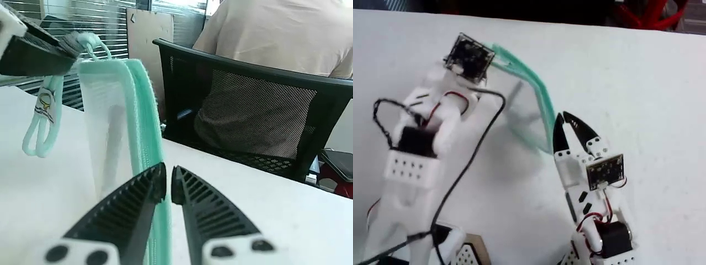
Going by depth from the camera, is the spot at pixel 213,21 the nearer one relative to the spot at pixel 319,34? Write 1 for yes and 0 for no. 0
How far back from the lens is the spot at pixel 254,97? Close to 617 mm.
Need to know if the spot at pixel 303,107 is further from the camera than the spot at pixel 228,10. Write 1 for yes and 0 for no. 0
Tell me which of the spot at pixel 15,98 and the spot at pixel 343,28 sits nearer to the lens. Closer: the spot at pixel 15,98
Distance between the spot at pixel 228,10 and the spot at pixel 213,21 please About 73 mm, straight-line.
Report the point-to-point distance between the spot at pixel 15,98 and the spot at pixel 303,107. About 715 mm, straight-line.
